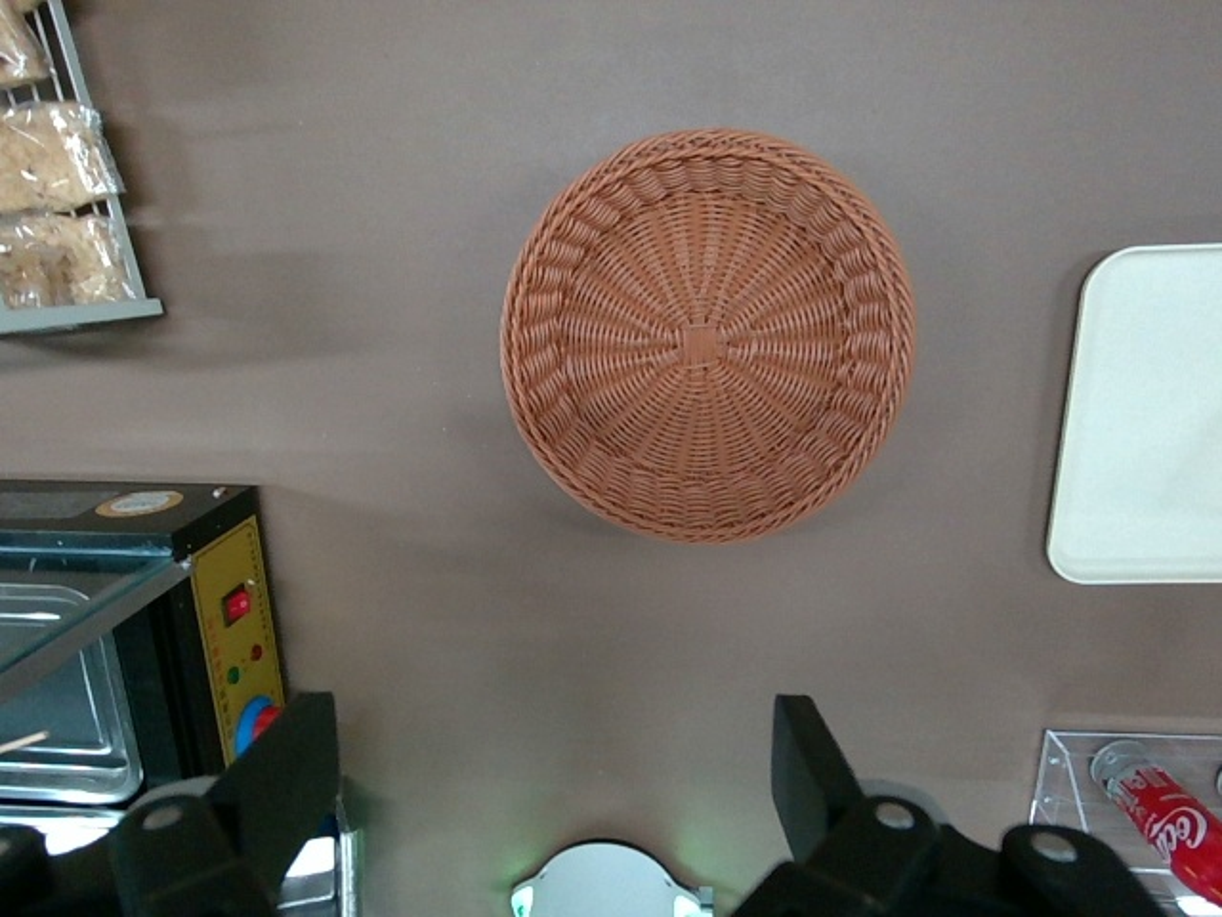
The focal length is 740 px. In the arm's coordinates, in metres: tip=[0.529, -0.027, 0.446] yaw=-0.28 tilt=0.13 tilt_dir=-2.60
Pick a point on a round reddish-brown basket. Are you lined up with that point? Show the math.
Round reddish-brown basket: pixel (707, 329)
Spot straight below the gripper: (645, 393)
Offset right in the image ≈ 0.047 m
Offset up in the image ≈ 0.049 m
Image right, in the arm's axes = (cos(yaw), sin(yaw)) = (cos(-0.28), sin(-0.28)) = (0.961, -0.276)
Image up, in the arm's axes = (-sin(yaw), cos(yaw)) = (0.276, 0.961)
Move = offset right · image right + offset up · image up = 0.047 · (0.961, -0.276) + 0.049 · (0.276, 0.961) = (0.059, 0.034) m
Target = tip + move = (0.529, -0.027) + (0.059, 0.034) = (0.588, 0.007) m
Distance to move = √(0.059² + 0.034²) = 0.068 m
Lined up (within 0.02 m)? 0.068 ≥ 0.02, so no
